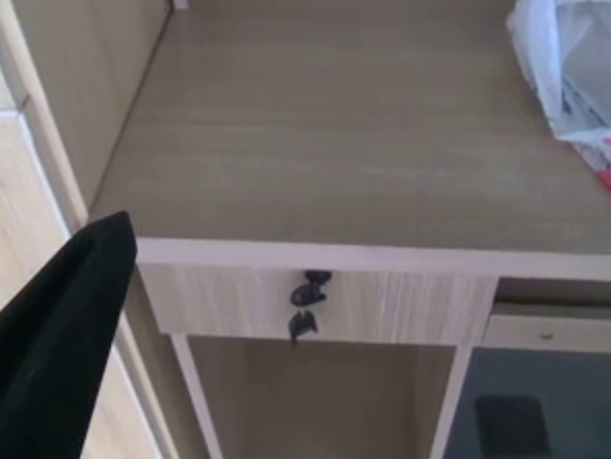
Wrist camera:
- From where this photo was taken, how far away is the spot at pixel x=11, y=334 (cm)? A rough figure will do. Number only.
= 10
- Give me the range from the camera to the spot at pixel x=426, y=400. In cm, please. A rough figure will do. Number only.
= 86
- Depth of the spot at pixel x=245, y=7 from the viewer (cm)? A rough figure will do. Number only.
= 73
- What's the spatial distance between the spot at pixel x=426, y=400 and the spot at pixel x=519, y=278 (cm)? A rough figure will do. Number only.
= 36
- Could you estimate how far the spot at pixel x=332, y=445 is from the camera (cm)? A rough figure will do. Number only.
= 100
- what depth is the spot at pixel x=258, y=175 at
In cm, please. A rough figure will do. Number only.
= 56
- Where along the depth axis is the spot at pixel x=519, y=278, counting from the camera (cm)? A rough figure will do. Number only.
= 56
